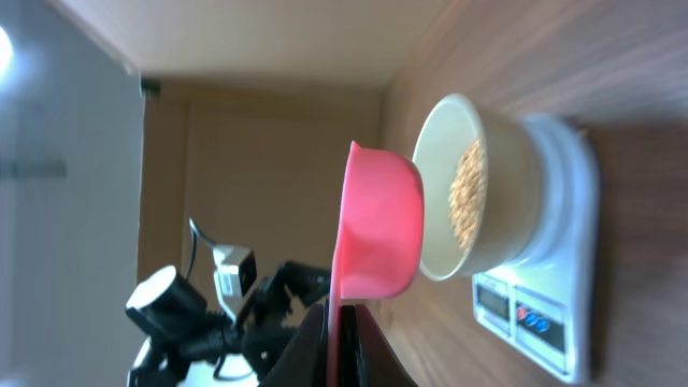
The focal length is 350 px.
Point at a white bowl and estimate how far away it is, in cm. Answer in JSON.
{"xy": [459, 123], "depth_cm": 34.9}
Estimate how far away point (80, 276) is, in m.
2.28
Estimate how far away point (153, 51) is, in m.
0.92
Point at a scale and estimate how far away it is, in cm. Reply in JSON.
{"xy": [533, 291], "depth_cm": 30.1}
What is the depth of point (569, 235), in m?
0.26
